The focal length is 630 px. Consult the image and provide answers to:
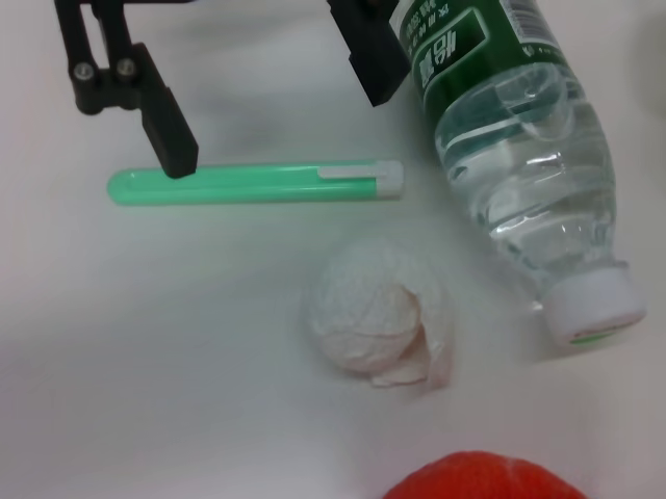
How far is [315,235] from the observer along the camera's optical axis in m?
0.271

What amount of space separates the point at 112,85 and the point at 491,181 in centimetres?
13.3

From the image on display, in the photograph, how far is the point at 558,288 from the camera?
220 mm

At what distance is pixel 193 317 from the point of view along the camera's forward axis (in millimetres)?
255

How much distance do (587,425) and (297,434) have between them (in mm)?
108

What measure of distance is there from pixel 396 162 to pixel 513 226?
66mm

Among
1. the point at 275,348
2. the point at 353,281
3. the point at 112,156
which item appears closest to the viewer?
the point at 353,281

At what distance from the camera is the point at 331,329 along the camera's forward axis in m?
0.216

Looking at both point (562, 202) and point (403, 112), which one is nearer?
point (562, 202)

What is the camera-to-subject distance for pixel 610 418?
237 millimetres

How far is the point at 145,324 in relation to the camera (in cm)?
25.4

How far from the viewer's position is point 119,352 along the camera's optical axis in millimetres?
249

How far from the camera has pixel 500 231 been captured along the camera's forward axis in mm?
232

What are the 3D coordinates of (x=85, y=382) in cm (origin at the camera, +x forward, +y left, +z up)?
(24.4, 9.7, -5.0)

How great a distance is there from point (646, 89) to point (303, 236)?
0.181 meters

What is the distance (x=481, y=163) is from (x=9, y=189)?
204mm

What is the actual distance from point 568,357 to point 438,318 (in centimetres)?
6.6

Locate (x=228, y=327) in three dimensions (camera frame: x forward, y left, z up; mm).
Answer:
(253, 45, -31)

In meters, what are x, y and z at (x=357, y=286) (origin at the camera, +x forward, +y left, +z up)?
(0.215, -0.006, -0.012)

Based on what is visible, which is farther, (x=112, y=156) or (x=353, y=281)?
(x=112, y=156)

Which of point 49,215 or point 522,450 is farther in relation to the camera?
point 49,215

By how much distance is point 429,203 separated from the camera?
27.8cm

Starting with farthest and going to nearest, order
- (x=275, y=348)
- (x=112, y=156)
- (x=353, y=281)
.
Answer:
1. (x=112, y=156)
2. (x=275, y=348)
3. (x=353, y=281)
